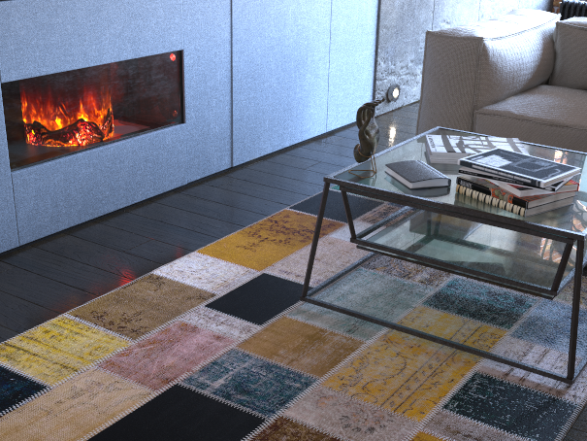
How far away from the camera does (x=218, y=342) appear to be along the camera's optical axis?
7.79 ft

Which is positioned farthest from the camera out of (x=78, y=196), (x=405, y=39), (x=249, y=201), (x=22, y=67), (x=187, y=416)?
(x=405, y=39)

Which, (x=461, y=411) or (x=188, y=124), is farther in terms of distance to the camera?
(x=188, y=124)

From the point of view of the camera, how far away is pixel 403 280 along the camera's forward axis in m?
2.80

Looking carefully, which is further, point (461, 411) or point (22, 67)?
point (22, 67)

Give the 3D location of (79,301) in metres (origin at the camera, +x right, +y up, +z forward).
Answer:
(-0.65, -0.25, 2.62)

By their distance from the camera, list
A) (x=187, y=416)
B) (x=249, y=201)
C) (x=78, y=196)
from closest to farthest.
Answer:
(x=187, y=416), (x=78, y=196), (x=249, y=201)

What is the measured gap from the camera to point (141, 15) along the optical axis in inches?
127

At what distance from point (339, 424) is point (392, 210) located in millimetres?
1539

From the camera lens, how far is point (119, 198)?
131 inches

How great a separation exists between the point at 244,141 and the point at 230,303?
1460 mm

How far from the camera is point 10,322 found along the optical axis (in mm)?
2483

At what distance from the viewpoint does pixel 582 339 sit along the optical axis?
7.99 ft

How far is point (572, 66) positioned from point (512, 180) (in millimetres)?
1978

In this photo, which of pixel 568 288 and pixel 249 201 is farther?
pixel 249 201

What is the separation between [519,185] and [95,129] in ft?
5.36

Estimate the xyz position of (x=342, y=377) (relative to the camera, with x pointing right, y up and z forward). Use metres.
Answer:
(0.13, -0.41, 2.21)

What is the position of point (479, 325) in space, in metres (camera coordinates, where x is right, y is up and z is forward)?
(0.55, -0.31, 2.50)

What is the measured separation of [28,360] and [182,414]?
49 cm

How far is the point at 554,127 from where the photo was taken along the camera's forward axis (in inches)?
134

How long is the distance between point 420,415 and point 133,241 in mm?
1410

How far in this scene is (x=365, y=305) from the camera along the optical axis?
2.61m

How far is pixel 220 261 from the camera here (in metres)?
2.90
